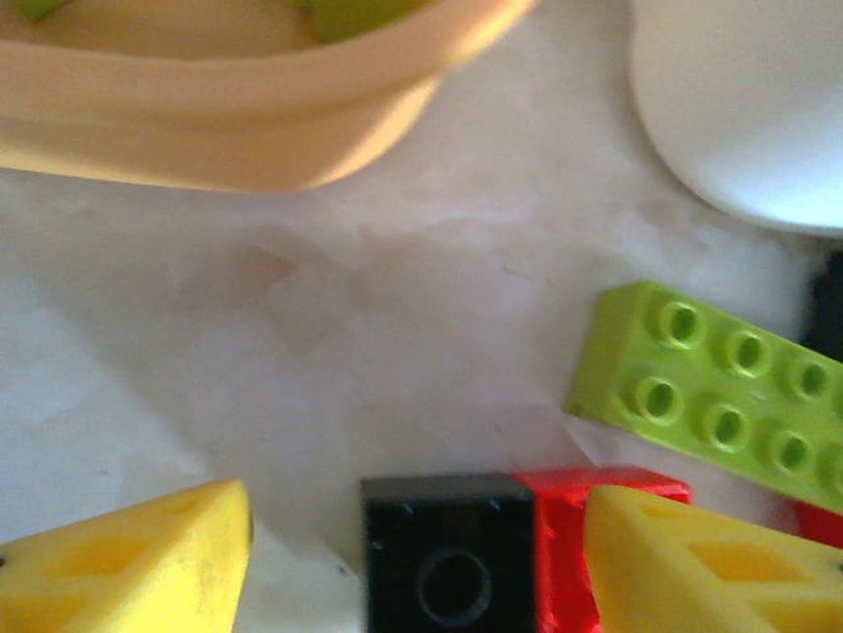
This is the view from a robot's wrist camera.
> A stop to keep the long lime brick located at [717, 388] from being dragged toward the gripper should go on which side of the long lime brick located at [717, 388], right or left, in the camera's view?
left
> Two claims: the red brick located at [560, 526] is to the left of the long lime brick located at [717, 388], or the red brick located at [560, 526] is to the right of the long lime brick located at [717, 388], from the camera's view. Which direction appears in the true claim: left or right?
left
